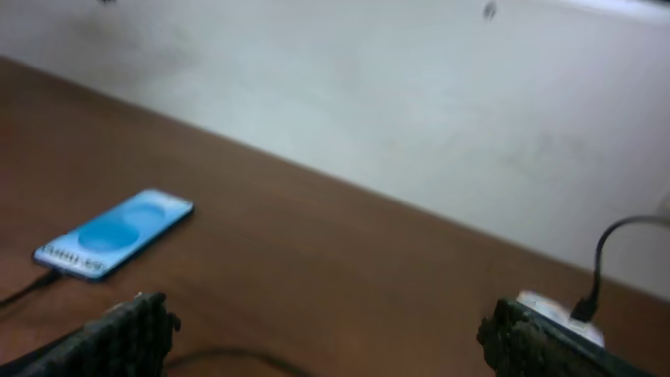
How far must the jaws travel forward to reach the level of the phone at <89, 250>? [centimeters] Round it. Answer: 21 cm or so.
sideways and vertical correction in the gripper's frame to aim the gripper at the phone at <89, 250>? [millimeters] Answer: Shift 243 mm left and 126 mm down.
